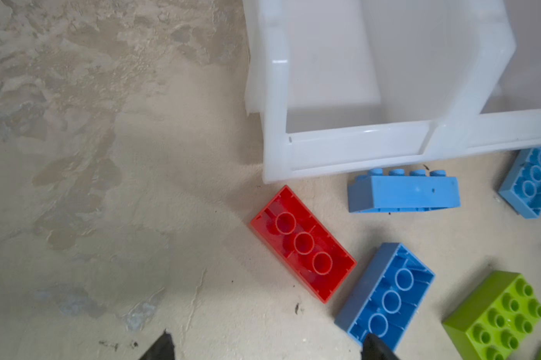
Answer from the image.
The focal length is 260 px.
### From the camera's angle, does the red lego at (286,226) head right if it's pushed at the blue lego at (384,301)?
Yes

### Scanning the photo from right to left, which object comes up first: the blue lego at (384,301) or the red lego at (286,226)?
The blue lego

### If we cropped this photo down to only its left half, would the light blue brick at (526,190) still be in it?
No

